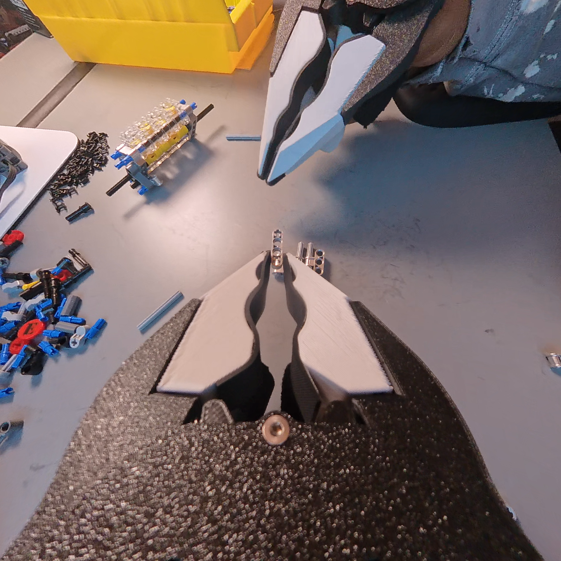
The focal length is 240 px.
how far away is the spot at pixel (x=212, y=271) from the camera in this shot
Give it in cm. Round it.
About 19 centimeters.
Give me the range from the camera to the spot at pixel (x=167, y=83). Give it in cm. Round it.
Roughly 32 centimeters.
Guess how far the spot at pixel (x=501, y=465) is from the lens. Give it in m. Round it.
It's 0.13 meters away.
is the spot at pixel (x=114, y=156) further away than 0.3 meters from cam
No
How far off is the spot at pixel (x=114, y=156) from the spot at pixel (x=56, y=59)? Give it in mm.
About 344 millimeters apart.
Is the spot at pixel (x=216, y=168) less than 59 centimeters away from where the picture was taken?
Yes
